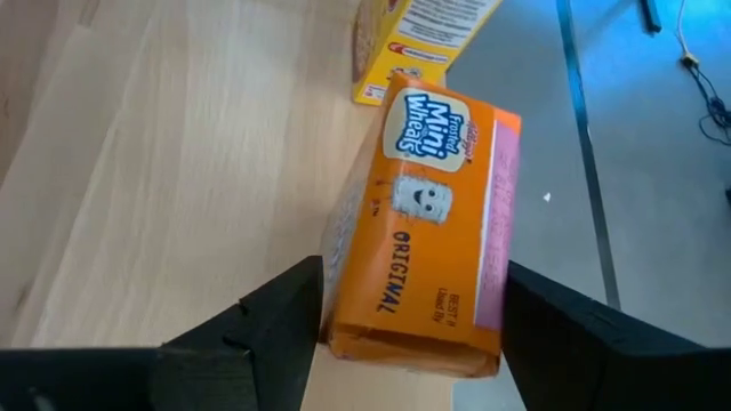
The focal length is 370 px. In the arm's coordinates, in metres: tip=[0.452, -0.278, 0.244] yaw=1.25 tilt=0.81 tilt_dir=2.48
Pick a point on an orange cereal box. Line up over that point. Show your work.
Orange cereal box: at (428, 228)
Spot straight below the gripper: (407, 267)
Gap right in the picture ≈ -0.007 m, ignoring height (the point only appears right of the landing spot because of the viewpoint)
Gap up in the picture ≈ 0.003 m
Picture right, in the arm's axes = (cos(yaw), sin(yaw)) = (cos(1.25), sin(1.25)) = (0.315, 0.949)
Picture up, in the arm's axes = (-sin(yaw), cos(yaw)) = (-0.949, 0.315)
Move = gap right · picture right + gap up · picture up = -0.007 · (0.315, 0.949) + 0.003 · (-0.949, 0.315) = (-0.005, -0.006) m
Goal = tip + move = (0.452, -0.278) + (-0.005, -0.006) = (0.447, -0.284) m
Length of the move = √((-0.005)² + (-0.006)²) = 0.008 m
Lined up before the move (within 0.02 m)? 0.008 < 0.02, so yes
